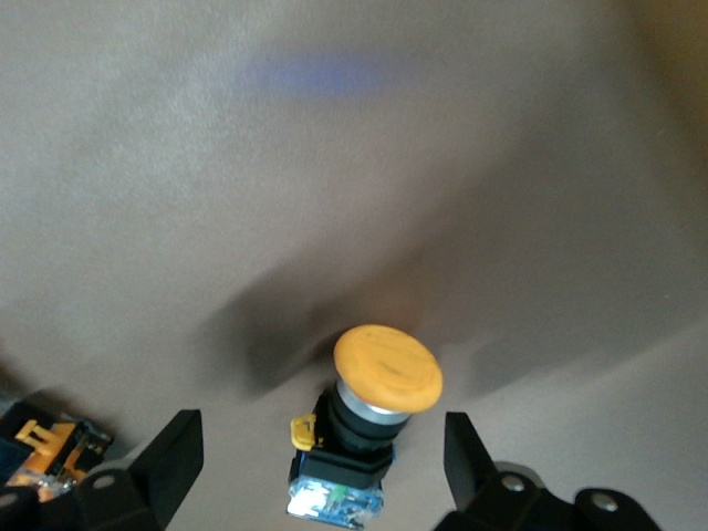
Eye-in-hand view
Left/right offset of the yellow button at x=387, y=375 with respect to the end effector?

Right: 21 millimeters

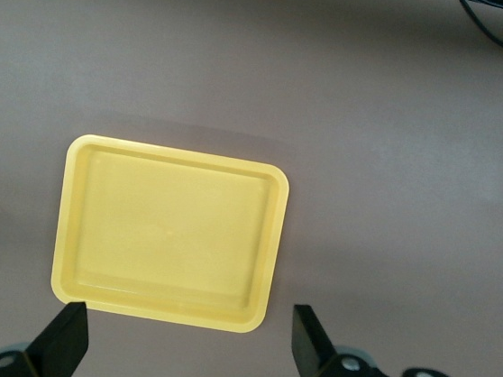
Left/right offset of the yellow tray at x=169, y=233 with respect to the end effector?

Left: 59 millimeters

